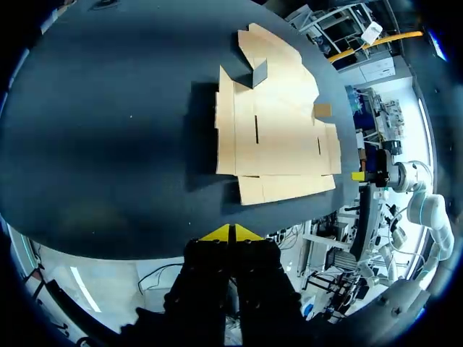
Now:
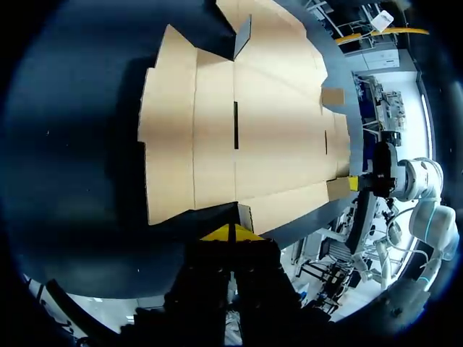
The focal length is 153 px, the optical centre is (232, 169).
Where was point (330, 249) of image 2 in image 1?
[336, 260]
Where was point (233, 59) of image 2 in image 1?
[252, 88]
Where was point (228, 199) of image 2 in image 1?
[254, 176]
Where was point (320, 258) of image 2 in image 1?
[326, 268]
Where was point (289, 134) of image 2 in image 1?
[290, 138]
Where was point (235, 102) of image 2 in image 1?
[255, 116]
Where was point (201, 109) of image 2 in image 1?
[238, 119]
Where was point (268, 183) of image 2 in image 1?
[278, 170]
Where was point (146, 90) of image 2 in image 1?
[217, 104]
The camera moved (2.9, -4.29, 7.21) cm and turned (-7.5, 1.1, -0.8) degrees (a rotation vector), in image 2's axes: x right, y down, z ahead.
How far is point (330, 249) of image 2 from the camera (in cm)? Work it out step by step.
Match in image 1: (336, 260)
Lens distortion: too large to triangulate
Depth by eye ≈ 142.2 cm
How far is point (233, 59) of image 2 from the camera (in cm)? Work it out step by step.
Match in image 1: (252, 88)
Lens distortion: too large to triangulate
Depth by eye ≈ 12.4 cm
